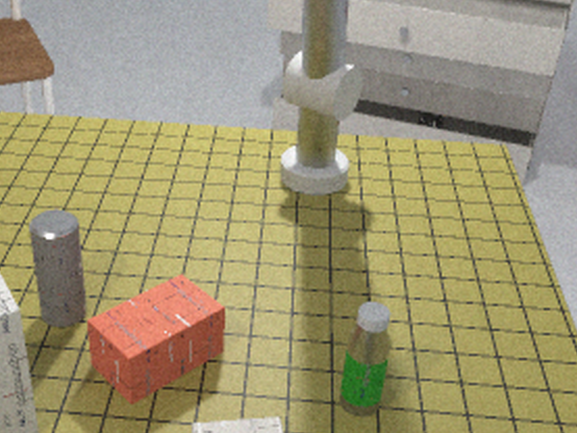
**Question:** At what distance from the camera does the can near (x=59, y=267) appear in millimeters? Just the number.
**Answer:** 872

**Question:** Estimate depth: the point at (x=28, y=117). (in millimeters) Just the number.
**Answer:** 1345

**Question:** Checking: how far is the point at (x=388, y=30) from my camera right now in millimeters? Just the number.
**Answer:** 2433

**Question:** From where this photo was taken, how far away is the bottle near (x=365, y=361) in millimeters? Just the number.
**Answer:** 806

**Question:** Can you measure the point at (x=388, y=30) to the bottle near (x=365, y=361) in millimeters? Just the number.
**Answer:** 1779

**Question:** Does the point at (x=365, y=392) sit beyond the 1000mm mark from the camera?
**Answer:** No.

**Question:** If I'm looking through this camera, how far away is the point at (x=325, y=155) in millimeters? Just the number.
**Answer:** 1186

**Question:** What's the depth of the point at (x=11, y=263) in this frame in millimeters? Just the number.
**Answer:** 1017

